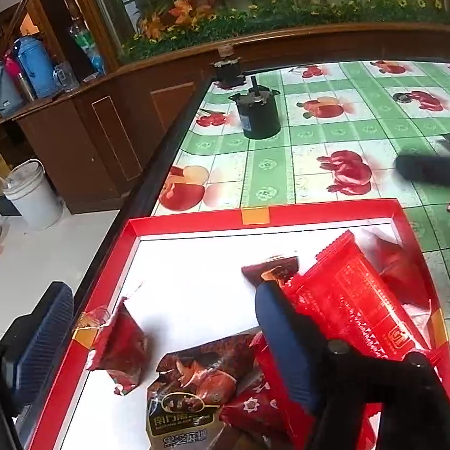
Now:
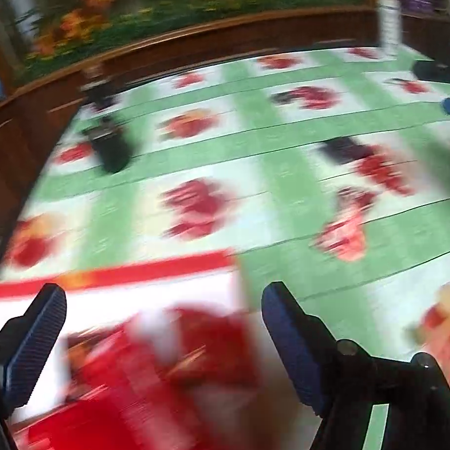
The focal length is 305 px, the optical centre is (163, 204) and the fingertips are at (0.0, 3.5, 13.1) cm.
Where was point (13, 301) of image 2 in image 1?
[177, 234]
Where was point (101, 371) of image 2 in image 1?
[310, 284]
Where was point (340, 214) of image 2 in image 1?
out of view
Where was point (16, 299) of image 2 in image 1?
[182, 232]
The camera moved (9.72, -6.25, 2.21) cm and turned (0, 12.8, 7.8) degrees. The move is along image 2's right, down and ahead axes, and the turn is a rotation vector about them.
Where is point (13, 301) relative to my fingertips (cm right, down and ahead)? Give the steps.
Same point in image 1: (177, 234)
Lens distortion: too large to triangulate
Depth by eye ≈ 27.2 cm
Right of the camera ≈ -15.3 cm
Down from the camera ≈ 9.9 cm
From the fingertips = (right, down, depth) - fingertips = (-15.3, 9.9, 27.2) - (0.0, 3.5, 13.1) = (-15.3, 6.4, 14.1) cm
Between the fingers? no
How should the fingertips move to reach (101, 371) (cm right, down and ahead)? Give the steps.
Same point in image 1: (310, 284)
Lens distortion: too large to triangulate
Depth by eye ≈ 16.7 cm
Right of the camera ≈ -3.9 cm
Down from the camera ≈ 10.4 cm
From the fingertips = (right, down, depth) - fingertips = (-3.9, 10.4, 16.7) - (0.0, 3.5, 13.1) = (-3.9, 6.9, 3.6) cm
Between the fingers? no
